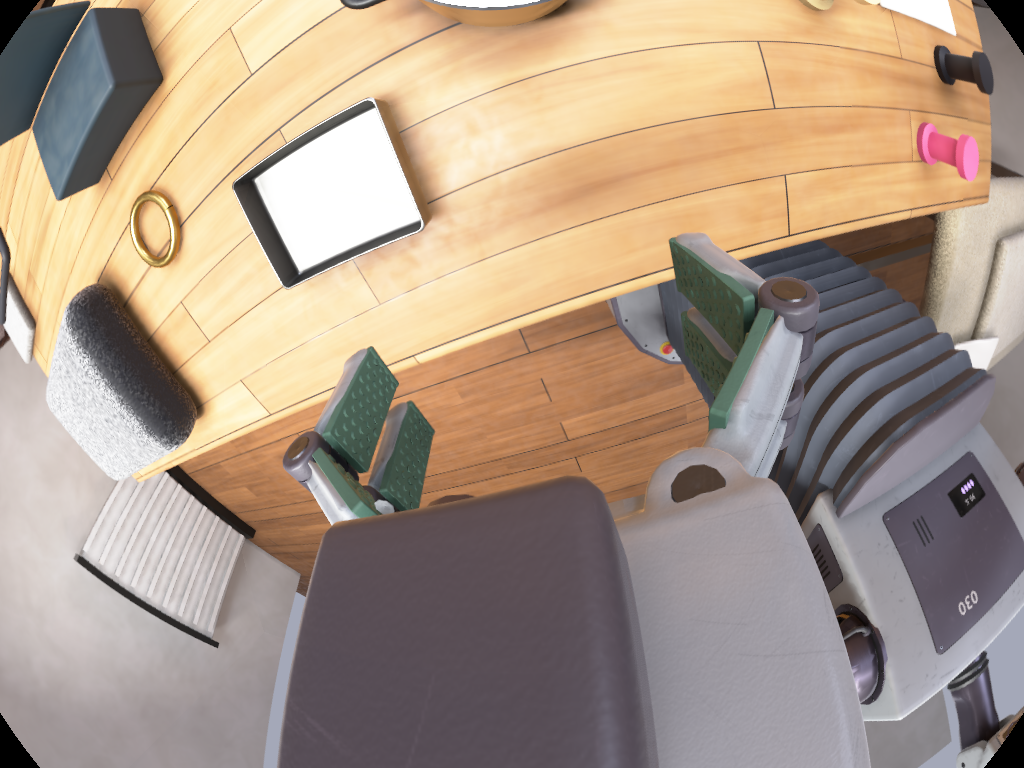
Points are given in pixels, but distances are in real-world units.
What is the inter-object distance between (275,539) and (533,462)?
2429mm

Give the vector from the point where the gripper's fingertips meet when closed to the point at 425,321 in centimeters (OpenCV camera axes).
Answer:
(-11.0, -6.0, 28.5)

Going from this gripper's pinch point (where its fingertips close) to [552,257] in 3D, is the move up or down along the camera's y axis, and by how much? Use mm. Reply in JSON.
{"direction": "up", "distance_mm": 121}

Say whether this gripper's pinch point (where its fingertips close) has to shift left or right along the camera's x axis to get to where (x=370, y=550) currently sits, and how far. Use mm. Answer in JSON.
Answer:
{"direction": "left", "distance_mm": 22}

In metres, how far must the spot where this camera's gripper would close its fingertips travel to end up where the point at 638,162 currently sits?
0.292

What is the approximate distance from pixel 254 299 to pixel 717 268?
0.500m

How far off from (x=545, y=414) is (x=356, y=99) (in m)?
1.379

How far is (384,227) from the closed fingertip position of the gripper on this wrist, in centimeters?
29.2

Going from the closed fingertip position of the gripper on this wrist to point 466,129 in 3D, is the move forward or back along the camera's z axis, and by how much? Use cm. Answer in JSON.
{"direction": "forward", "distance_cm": 15.1}

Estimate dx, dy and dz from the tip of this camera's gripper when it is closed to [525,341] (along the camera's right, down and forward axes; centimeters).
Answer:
(4.0, -13.9, 117.7)

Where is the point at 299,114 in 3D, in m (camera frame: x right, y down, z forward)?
(-0.215, -0.273, 0.256)

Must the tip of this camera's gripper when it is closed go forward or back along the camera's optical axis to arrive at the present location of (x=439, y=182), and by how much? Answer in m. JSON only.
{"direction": "forward", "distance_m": 0.184}

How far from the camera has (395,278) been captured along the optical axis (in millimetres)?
384

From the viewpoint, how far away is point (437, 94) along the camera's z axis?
0.859 ft

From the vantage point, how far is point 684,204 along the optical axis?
0.329m

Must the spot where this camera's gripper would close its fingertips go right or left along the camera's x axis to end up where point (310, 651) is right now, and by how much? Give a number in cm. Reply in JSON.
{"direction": "left", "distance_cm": 2.7}

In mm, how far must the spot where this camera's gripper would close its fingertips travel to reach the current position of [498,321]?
294

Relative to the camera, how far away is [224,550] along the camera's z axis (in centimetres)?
204.4

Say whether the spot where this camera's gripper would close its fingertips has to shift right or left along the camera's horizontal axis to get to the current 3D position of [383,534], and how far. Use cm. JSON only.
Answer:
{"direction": "left", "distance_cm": 2.1}

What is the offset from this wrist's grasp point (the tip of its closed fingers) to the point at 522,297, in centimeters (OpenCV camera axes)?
(0.3, -8.3, 26.8)
